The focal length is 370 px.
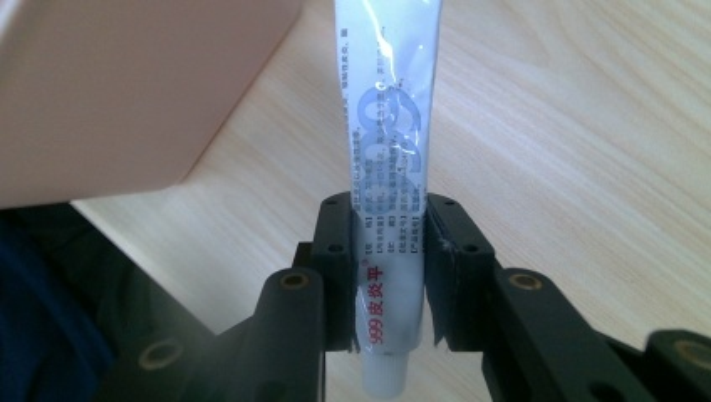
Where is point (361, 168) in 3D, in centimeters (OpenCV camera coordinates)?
(0.2, -0.8, 8.9)

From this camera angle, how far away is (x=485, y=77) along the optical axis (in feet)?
0.626

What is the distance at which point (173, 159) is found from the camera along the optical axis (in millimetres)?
194

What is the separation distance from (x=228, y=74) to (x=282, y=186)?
67 millimetres

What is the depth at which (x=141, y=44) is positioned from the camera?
125 mm

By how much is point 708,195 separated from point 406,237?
0.182m

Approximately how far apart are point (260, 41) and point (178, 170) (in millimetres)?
85

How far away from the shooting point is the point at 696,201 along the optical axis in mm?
179

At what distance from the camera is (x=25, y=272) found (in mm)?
293

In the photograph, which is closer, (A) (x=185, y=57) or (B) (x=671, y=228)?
(A) (x=185, y=57)

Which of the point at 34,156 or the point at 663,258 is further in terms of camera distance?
the point at 663,258

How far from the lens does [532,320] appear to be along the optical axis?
2.36 inches

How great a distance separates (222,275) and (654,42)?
0.870ft

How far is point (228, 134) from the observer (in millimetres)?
217

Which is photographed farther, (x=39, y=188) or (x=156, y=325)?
(x=156, y=325)

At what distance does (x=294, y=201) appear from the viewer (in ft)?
0.703

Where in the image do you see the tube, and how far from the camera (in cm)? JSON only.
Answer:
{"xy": [389, 126], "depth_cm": 8.6}

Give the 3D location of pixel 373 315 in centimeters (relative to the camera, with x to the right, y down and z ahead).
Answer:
(0.5, 3.2, 10.0)
